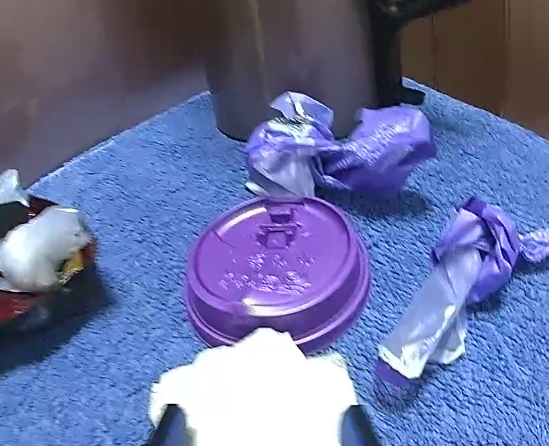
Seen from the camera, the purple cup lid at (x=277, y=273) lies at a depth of 15.5 cm.
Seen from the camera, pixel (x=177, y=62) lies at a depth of 37.9 cm.
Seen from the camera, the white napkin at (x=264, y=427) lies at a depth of 11.0 cm.
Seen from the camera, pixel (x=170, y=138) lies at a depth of 32.4 cm.
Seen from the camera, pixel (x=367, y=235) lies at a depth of 19.1 cm.
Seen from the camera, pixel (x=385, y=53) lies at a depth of 25.2 cm.
